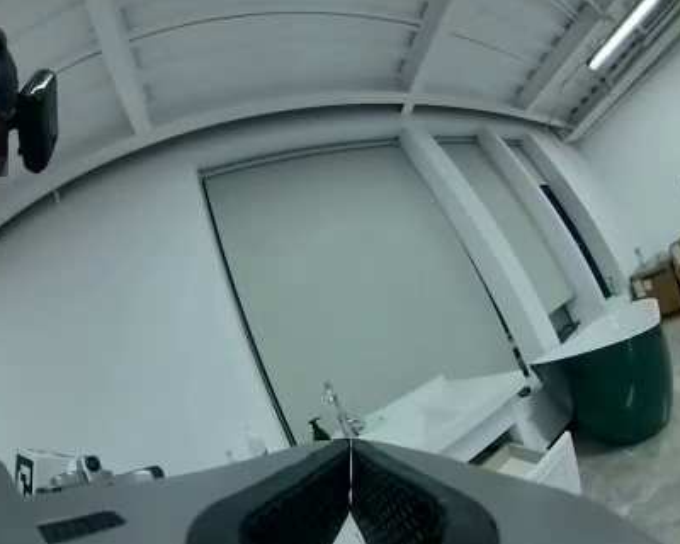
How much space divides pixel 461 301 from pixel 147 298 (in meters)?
1.761

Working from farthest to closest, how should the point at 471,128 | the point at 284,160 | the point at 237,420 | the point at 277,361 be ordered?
the point at 471,128
the point at 284,160
the point at 277,361
the point at 237,420

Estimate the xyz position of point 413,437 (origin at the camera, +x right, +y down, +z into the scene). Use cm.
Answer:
(27.7, 62.1, 81.8)

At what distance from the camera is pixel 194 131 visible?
1.544 meters

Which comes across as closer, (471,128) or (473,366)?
(473,366)

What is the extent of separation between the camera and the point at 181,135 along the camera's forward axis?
1.523m

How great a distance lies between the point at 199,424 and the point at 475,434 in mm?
1038

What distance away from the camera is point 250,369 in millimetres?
979

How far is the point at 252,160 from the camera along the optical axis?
5.523 feet

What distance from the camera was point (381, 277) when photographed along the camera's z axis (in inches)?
58.46

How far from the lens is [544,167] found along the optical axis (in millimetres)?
2385

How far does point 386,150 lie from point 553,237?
5.379ft

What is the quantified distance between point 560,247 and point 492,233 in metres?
0.927

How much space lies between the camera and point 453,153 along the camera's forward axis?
85.76 inches

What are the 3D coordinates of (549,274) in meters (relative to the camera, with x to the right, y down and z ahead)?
(1.768, -0.033, 1.795)

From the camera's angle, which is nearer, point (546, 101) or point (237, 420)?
point (237, 420)

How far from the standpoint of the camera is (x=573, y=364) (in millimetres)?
764

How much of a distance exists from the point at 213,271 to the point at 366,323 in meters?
0.812

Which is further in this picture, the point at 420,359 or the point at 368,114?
the point at 368,114

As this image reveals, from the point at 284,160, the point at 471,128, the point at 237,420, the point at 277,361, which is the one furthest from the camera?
the point at 471,128

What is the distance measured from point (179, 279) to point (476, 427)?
1.339 meters

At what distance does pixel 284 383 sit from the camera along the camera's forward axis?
1.141 metres

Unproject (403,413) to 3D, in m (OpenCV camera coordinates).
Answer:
(0.257, 0.574, 0.921)
